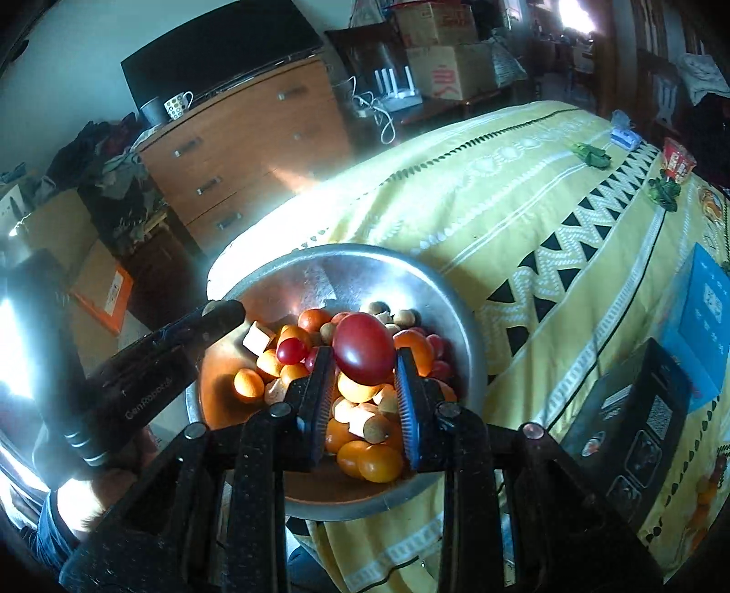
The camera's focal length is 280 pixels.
With fingers that open to 1.2 centimeters, is the glossy red tomato-like fruit located at x=363, y=346 too wide for the gripper to close around it?
yes

To be at the glossy red tomato-like fruit located at x=363, y=346, must the metal bowl located at x=343, y=277 go farther from the camera or closer to it?
closer

